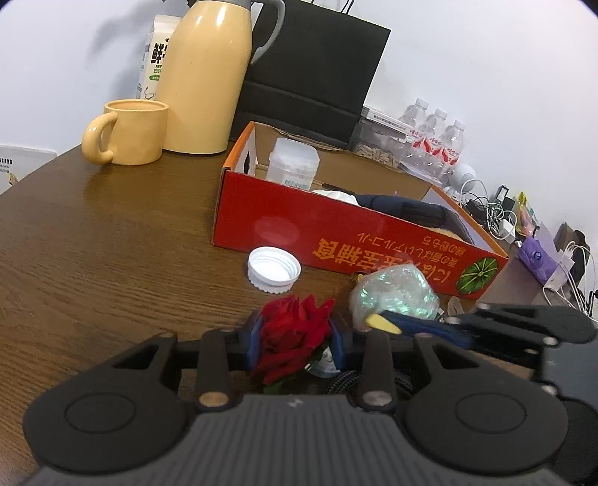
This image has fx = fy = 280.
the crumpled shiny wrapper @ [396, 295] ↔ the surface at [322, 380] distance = 7.3 centimetres
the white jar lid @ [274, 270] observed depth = 20.6 centimetres
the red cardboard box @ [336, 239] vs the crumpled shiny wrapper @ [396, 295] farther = The red cardboard box
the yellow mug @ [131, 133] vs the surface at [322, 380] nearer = The surface at [322, 380]
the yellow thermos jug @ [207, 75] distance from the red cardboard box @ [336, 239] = 30.2 centimetres
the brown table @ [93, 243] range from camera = 18.4 centimetres
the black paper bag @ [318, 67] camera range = 45.0 centimetres
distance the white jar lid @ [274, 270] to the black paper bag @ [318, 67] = 43.8 centimetres
